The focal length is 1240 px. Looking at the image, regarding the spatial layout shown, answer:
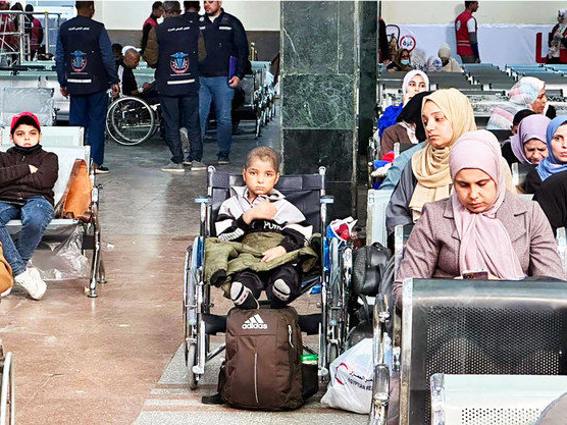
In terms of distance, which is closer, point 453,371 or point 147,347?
point 453,371

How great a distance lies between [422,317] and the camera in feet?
12.2

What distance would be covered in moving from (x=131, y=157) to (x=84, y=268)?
680 cm

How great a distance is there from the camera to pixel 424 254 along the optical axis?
15.2 feet

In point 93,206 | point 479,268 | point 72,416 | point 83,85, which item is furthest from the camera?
point 83,85

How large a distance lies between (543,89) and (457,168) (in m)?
5.57

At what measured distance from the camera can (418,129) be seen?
8562 mm

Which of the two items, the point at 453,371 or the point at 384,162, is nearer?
the point at 453,371

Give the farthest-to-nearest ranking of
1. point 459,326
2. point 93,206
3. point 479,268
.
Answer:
1. point 93,206
2. point 479,268
3. point 459,326

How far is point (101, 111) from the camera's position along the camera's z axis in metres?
13.4

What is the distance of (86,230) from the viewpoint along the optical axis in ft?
27.2

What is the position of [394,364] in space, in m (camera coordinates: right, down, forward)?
(0.37, 0.51, 4.15)

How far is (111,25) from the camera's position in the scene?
28.6 m

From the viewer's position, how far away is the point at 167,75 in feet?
44.3

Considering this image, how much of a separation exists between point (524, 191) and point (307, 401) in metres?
1.74

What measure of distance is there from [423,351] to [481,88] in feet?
32.9

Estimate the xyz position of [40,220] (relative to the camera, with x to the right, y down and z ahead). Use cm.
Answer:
(-153, 5, 783)

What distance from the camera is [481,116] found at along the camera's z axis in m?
10.6

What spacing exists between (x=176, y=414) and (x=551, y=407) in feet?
10.3

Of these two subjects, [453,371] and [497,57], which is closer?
[453,371]

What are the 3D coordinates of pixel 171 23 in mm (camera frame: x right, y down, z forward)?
(-1210, -2045, 13466)

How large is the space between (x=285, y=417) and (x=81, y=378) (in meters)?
1.18

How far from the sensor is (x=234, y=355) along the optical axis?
5627mm
